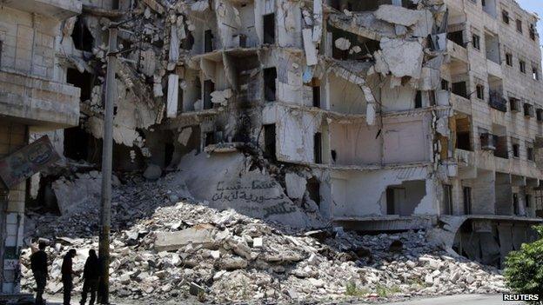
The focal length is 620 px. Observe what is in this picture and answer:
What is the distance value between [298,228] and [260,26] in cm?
1150

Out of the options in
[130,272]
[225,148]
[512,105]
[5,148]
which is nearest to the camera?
[5,148]

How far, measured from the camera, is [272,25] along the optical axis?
33625mm

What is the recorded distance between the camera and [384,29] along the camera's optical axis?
3462 cm

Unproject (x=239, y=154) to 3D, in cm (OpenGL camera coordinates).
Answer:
(-160, -9, -3125)

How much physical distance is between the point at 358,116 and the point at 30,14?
21069 mm

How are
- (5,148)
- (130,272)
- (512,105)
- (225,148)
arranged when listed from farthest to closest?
(512,105), (225,148), (130,272), (5,148)

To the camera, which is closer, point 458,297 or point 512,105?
point 458,297

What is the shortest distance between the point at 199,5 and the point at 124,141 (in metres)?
8.46

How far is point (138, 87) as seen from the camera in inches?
1351

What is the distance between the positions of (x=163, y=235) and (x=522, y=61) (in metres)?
31.5

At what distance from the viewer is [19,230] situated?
57.2 ft

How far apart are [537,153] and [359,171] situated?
54.1 ft

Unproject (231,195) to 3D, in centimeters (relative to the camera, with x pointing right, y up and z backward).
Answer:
(-198, -209, -3044)

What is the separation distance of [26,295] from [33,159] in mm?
3667

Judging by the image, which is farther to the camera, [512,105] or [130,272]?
[512,105]

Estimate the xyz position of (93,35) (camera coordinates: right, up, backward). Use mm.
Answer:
(-9952, 6570, -34781)

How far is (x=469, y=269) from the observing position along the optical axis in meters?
27.2

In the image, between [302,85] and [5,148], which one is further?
[302,85]

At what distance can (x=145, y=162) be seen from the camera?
36062mm

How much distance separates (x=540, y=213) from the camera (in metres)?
44.5

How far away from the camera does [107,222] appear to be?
16297 mm

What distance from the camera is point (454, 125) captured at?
33875 mm
